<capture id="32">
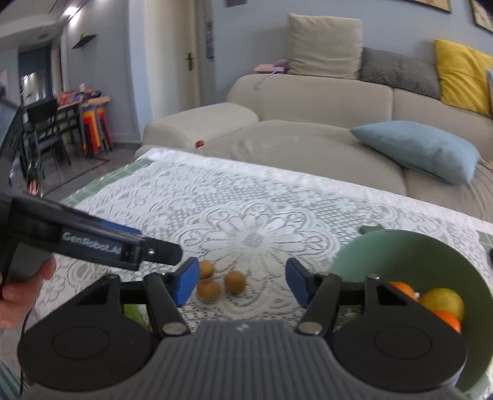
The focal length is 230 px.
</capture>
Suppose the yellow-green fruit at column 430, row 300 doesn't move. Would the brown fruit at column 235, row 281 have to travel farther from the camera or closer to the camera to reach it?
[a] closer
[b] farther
[a] closer

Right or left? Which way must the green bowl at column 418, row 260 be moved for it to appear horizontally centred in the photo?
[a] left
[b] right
[a] left

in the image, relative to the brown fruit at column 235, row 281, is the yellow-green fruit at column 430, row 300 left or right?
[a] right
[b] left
[a] right

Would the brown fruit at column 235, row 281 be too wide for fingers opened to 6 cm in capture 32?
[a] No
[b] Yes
[a] No

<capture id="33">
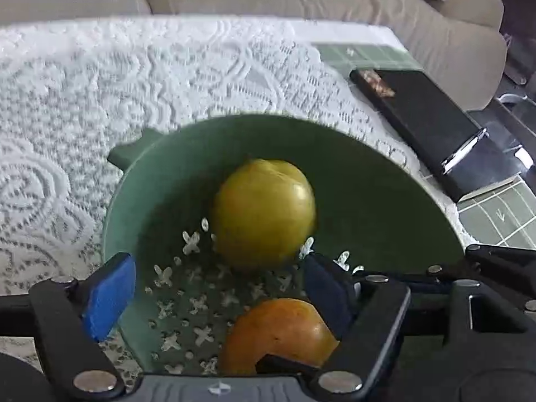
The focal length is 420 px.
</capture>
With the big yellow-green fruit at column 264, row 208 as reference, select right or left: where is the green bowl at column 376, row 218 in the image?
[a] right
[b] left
[a] right

